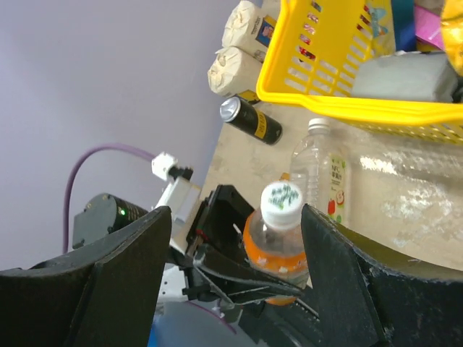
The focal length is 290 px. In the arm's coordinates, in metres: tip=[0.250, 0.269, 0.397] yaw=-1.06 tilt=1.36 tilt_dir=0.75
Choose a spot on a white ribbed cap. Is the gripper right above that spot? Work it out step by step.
White ribbed cap: pixel (282, 202)
Spot straight below the gripper: (443, 258)
Offset right in the image ≈ -0.011 m
Offset up in the image ≈ 0.018 m
Image right, in the arm's axes = (cos(yaw), sin(yaw)) = (cos(-1.06), sin(-1.06)) = (0.489, -0.872)
Image up, in the arm's axes = (-sin(yaw), cos(yaw)) = (0.872, 0.489)
Move = offset right × image right + offset up × image up = -0.011 × (0.489, -0.872) + 0.018 × (0.872, 0.489) = (0.010, 0.018) m
Target = tip + move = (0.250, 0.269) + (0.010, 0.018) = (0.260, 0.287) m
Length of the move = √(0.010² + 0.018²) = 0.021 m
Lined up (within 0.02 m)? 0.021 ≥ 0.02, so no
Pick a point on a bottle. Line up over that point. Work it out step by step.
Bottle: pixel (272, 234)
Spot straight below the gripper: (443, 258)
Offset right in the image ≈ -0.041 m
Offset up in the image ≈ 0.002 m
Image right, in the arm's axes = (cos(yaw), sin(yaw)) = (cos(-1.06), sin(-1.06)) = (0.489, -0.872)
Image up, in the arm's axes = (-sin(yaw), cos(yaw)) = (0.872, 0.489)
Move = offset right × image right + offset up × image up = -0.041 × (0.489, -0.872) + 0.002 × (0.872, 0.489) = (-0.018, 0.037) m
Target = tip + move = (0.250, 0.269) + (-0.018, 0.037) = (0.232, 0.306) m
Length of the move = √((-0.018)² + 0.037²) = 0.041 m
Lined up before the move (within 0.02 m)? 0.041 ≥ 0.02, so no
